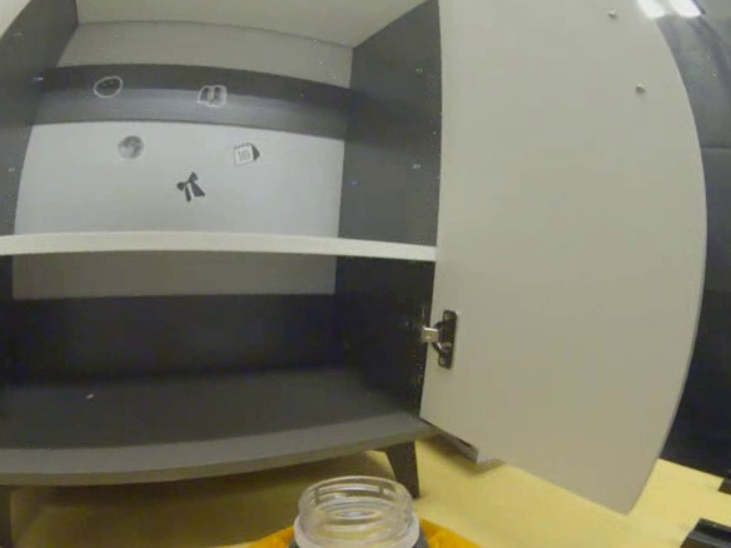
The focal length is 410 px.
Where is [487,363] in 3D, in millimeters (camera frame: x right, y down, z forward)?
(112, 90, 343)

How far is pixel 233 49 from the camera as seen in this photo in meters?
0.55

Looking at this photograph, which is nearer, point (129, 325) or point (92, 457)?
point (92, 457)

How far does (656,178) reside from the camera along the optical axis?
21.7cm

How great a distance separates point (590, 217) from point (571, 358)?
4.82 inches

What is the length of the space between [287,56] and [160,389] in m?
0.63

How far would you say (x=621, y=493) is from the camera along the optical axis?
20.9 cm

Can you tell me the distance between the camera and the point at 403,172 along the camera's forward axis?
19.83 inches

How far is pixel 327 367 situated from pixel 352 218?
0.856ft

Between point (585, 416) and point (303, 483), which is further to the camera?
point (303, 483)

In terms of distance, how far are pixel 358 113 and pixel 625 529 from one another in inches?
30.76

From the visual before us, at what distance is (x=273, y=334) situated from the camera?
0.59m

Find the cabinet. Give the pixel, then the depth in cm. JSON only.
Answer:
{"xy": [183, 419], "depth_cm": 35.2}

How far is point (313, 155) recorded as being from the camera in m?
0.63

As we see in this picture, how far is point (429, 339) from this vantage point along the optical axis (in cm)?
39.9

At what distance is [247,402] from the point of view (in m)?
0.42

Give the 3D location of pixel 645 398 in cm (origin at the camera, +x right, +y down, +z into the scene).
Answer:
(19.5, 8.8, 21.4)

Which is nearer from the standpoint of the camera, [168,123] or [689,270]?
[689,270]
